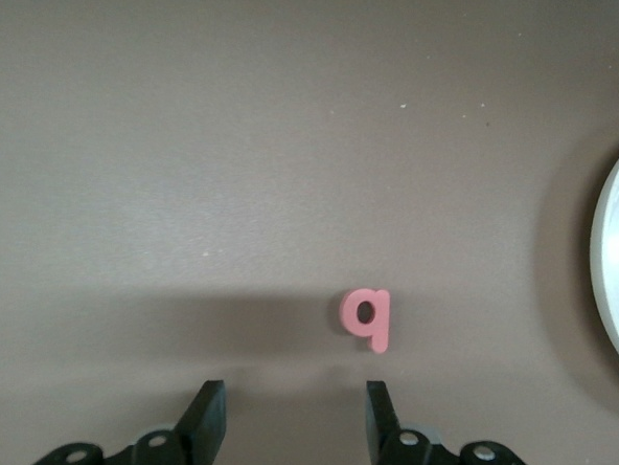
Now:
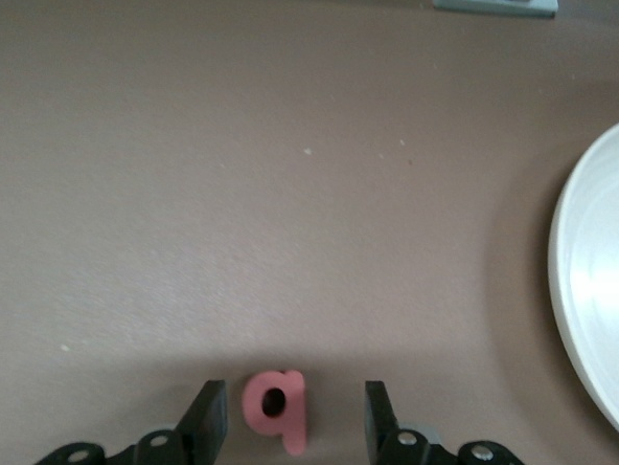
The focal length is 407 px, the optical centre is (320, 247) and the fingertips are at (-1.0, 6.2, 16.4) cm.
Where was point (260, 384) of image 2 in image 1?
[355, 297]
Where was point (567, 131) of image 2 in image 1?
out of view
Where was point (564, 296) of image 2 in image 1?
[604, 271]
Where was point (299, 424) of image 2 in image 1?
[385, 329]
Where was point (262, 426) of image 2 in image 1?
[356, 329]
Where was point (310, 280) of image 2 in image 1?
[395, 218]
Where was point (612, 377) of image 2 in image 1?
out of view
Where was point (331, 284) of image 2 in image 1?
[413, 223]
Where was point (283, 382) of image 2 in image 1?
[374, 297]
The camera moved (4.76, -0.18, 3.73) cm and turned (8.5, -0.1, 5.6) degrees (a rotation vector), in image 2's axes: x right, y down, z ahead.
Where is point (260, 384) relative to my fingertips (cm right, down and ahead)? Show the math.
Match in image 1: (355, 297)
Lens distortion: small
Corrected for the turn = (355, 297) rotated by (-8.5, 0.1, -5.6) degrees = (365, 356)
Parallax in x = 365 - 260 = 105 px
Pixels from centre = 365 - 320 = 45 px
Depth = (focal length × move right - pixels from centre × move ahead) / parallax = (407 × 4.76 - 45 × 3.73) / 105 = (1937.32 - 167.85) / 105 = 1769.47 / 105 = 16.9 cm
Right of the camera = (x - centre x) × depth / focal length = (260 - 320) × 16.9 / 407 = -2.5 cm
Down from the camera = (y - centre y) × depth / focal length = (384 - 247) × 16.9 / 407 = 5.7 cm
From the fingertips = (right, down, depth) - fingertips = (-2.5, 5.7, 16.9) - (-1.0, 6.2, 16.4) = (-1.5, -0.5, 0.5) cm
Is that point where the fingertips would close? maybe
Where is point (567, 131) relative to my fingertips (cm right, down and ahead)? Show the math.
Match in image 1: out of view, so can't triangulate
Estimated depth ≈ 24.2 cm
Right of the camera ≈ 14.9 cm
Down from the camera ≈ -7.0 cm
From the fingertips = (right, down, depth) - fingertips = (14.9, -7.0, 24.2) - (-1.0, 6.2, 16.4) = (15.9, -13.2, 7.8) cm
Is that point where the fingertips would close? no
